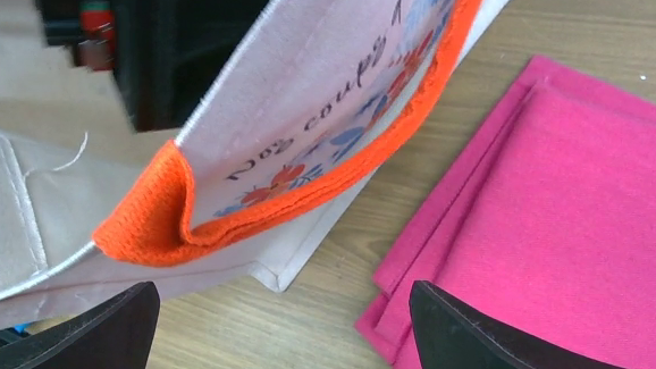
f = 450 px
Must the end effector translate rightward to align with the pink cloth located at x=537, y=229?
yes
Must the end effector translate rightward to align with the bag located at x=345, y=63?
yes
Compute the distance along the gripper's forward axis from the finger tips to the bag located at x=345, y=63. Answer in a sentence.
Counting only the direction the gripper points, the bag located at x=345, y=63 is ahead of the jaw tips by 7.2cm.
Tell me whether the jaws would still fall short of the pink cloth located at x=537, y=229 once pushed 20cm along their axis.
no
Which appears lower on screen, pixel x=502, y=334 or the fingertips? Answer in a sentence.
Pixel x=502, y=334 is lower in the shot.
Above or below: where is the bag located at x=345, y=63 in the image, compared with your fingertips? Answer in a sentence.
In the image, the bag located at x=345, y=63 is above the fingertips.
